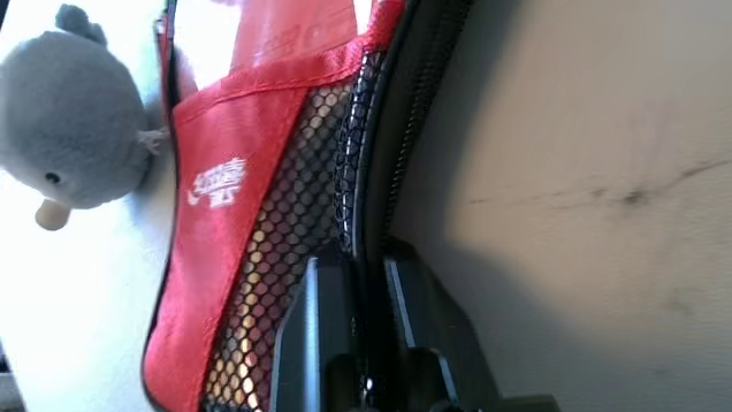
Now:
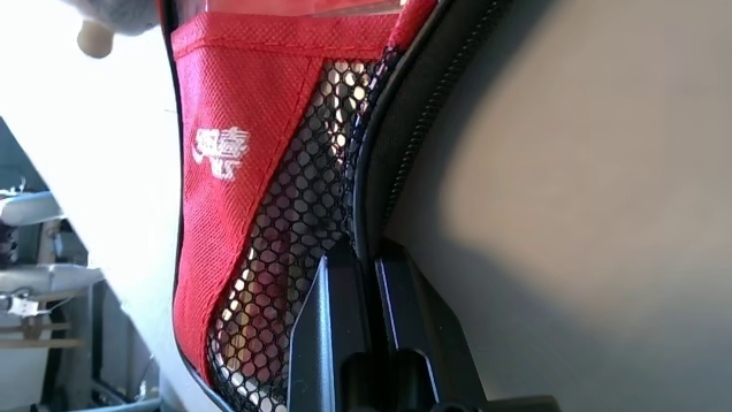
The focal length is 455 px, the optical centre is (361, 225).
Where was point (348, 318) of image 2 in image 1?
on the gripper
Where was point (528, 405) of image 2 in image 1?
on the gripper
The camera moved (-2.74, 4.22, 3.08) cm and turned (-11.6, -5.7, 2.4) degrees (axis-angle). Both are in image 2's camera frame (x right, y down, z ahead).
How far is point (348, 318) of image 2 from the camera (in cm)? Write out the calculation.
In image 1: it moves with the camera, so can't triangulate
Depth by eye ≈ 9.7 cm
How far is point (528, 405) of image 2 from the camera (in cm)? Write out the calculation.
In image 1: it moves with the camera, so can't triangulate
Depth by eye ≈ 6.4 cm
